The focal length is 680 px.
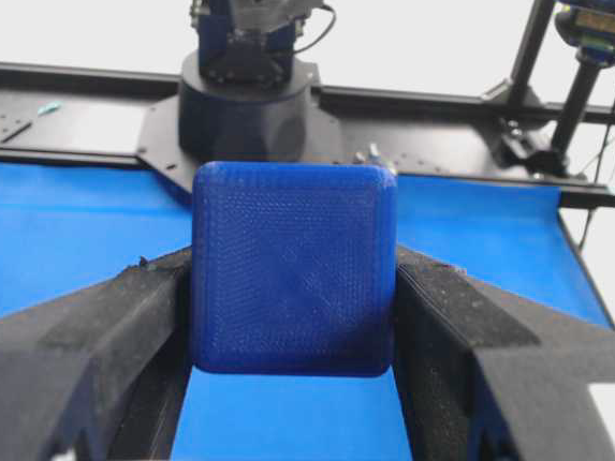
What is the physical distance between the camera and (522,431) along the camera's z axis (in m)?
0.073

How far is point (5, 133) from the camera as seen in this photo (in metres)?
0.688

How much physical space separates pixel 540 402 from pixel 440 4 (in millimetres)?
777

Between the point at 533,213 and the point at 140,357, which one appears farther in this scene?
the point at 533,213

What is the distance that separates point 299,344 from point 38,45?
812mm

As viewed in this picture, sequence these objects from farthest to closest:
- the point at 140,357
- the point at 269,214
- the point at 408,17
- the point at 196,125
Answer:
1. the point at 408,17
2. the point at 196,125
3. the point at 269,214
4. the point at 140,357

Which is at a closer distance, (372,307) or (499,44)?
(372,307)

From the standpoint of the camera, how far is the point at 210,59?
0.610 metres

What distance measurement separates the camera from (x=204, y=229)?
12.8cm

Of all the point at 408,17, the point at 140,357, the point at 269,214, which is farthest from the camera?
the point at 408,17

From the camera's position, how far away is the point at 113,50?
83.1cm

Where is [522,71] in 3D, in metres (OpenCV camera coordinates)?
(0.246, -0.183, 0.792)

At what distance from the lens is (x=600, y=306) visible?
0.584 metres

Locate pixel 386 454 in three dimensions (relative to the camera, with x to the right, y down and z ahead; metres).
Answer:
(0.053, 0.150, 0.458)

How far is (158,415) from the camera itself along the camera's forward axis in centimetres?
12.8

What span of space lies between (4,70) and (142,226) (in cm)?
31.2

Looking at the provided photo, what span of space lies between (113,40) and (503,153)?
479mm

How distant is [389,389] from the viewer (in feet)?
1.635

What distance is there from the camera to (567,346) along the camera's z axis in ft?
0.304

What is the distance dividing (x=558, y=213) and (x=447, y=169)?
0.393 feet

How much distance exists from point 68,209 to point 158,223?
0.270ft

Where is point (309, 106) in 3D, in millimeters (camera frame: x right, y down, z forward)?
(2, -121, 668)

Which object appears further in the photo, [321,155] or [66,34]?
[66,34]
